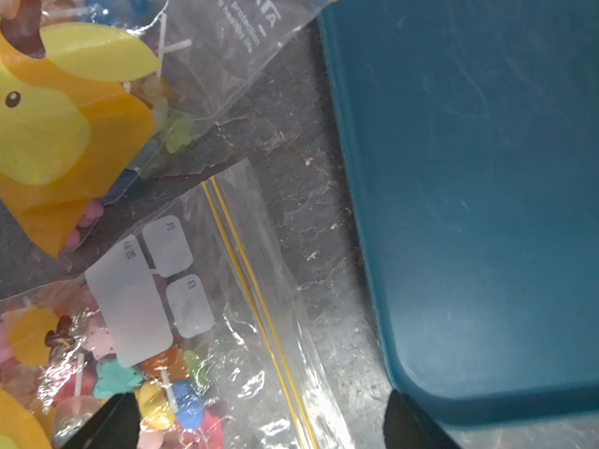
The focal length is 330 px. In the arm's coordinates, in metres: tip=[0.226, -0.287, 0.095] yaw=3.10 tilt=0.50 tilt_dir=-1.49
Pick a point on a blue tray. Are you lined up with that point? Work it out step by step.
Blue tray: at (527, 61)
Spot straight below the gripper: (267, 329)
Gap right in the picture ≈ 0.131 m
Gap up in the picture ≈ 0.128 m
Picture right, in the arm's axes = (cos(yaw), sin(yaw)) = (cos(3.10), sin(3.10)) = (-0.999, 0.042)
Picture up, in the arm's axes = (-sin(yaw), cos(yaw)) = (-0.042, -0.999)
Move = gap right · picture right + gap up · picture up = 0.131 · (-0.999, 0.042) + 0.128 · (-0.042, -0.999) = (-0.136, -0.122) m
Target = tip + move = (0.226, -0.287) + (-0.136, -0.122) = (0.090, -0.409) m
Length of the move = √((-0.136)² + (-0.122)²) = 0.183 m
Lined up (within 0.02 m)? 0.183 ≥ 0.02, so no
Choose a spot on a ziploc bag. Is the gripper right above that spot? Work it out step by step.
Ziploc bag: at (180, 322)
Spot straight below the gripper: (267, 329)
Gap right in the picture ≈ -0.046 m
Gap up in the picture ≈ 0.005 m
Picture right, in the arm's axes = (cos(yaw), sin(yaw)) = (cos(3.10), sin(3.10)) = (-0.999, 0.042)
Picture up, in the arm's axes = (-sin(yaw), cos(yaw)) = (-0.042, -0.999)
Move = gap right · picture right + gap up · picture up = -0.046 · (-0.999, 0.042) + 0.005 · (-0.042, -0.999) = (0.046, -0.007) m
Target = tip + move = (0.226, -0.287) + (0.046, -0.007) = (0.272, -0.294) m
Length of the move = √(0.046² + (-0.007)²) = 0.047 m
Lined up (within 0.02 m)? 0.047 ≥ 0.02, so no
